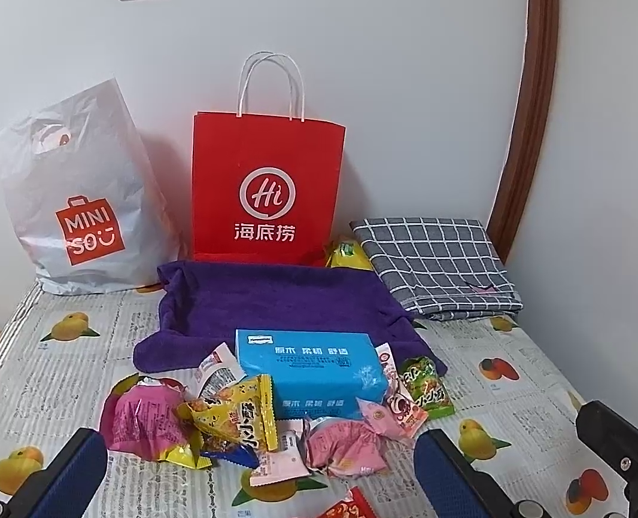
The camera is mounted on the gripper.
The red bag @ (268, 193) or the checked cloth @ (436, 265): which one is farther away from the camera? The checked cloth, I'd say.
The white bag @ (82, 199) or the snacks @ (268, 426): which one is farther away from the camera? The white bag, I'd say.
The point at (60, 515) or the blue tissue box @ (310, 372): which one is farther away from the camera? The blue tissue box @ (310, 372), I'd say.
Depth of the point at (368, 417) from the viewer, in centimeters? It's about 32.3 centimeters away.
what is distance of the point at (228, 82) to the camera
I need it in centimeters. Looks like 55.4 centimeters.
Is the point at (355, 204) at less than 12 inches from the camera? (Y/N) N.
